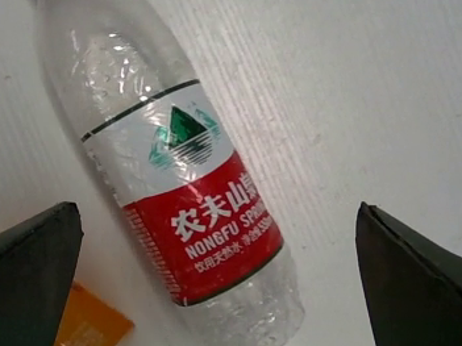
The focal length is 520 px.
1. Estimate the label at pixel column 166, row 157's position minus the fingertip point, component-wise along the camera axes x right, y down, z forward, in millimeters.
-25, -17, 72
